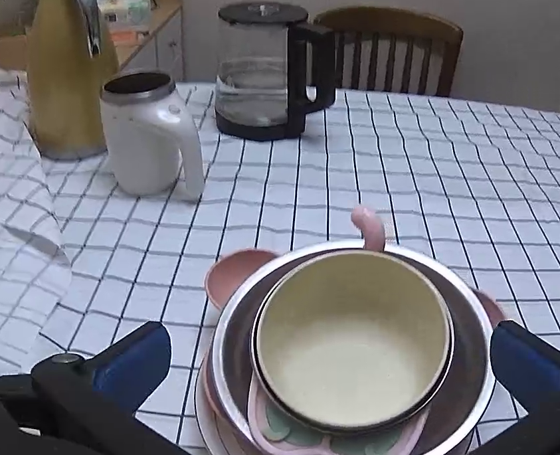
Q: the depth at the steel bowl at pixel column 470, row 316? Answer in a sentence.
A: From the viewpoint of this photo, the steel bowl at pixel column 470, row 316 is 0.328 meters away.
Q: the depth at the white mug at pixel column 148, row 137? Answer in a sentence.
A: From the viewpoint of this photo, the white mug at pixel column 148, row 137 is 0.533 meters away.
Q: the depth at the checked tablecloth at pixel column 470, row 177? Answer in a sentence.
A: From the viewpoint of this photo, the checked tablecloth at pixel column 470, row 177 is 0.650 meters away.
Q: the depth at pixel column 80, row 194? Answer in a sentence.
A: From the viewpoint of this photo, pixel column 80, row 194 is 0.593 meters away.
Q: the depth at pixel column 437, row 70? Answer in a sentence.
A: From the viewpoint of this photo, pixel column 437, row 70 is 1.436 meters away.
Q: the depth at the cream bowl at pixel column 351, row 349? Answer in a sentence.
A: From the viewpoint of this photo, the cream bowl at pixel column 351, row 349 is 0.313 meters away.
